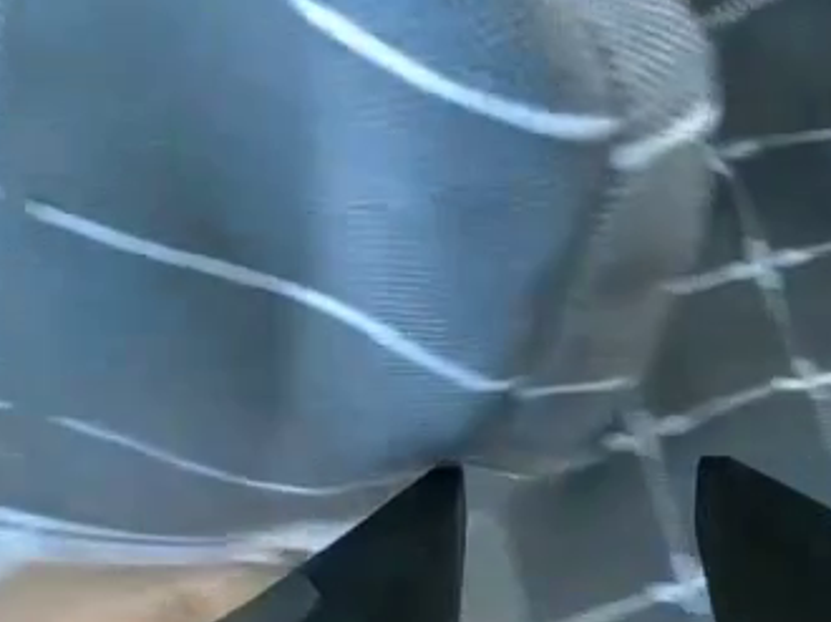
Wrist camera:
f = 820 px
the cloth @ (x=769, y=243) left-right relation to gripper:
right
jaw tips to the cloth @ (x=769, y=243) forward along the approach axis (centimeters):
9
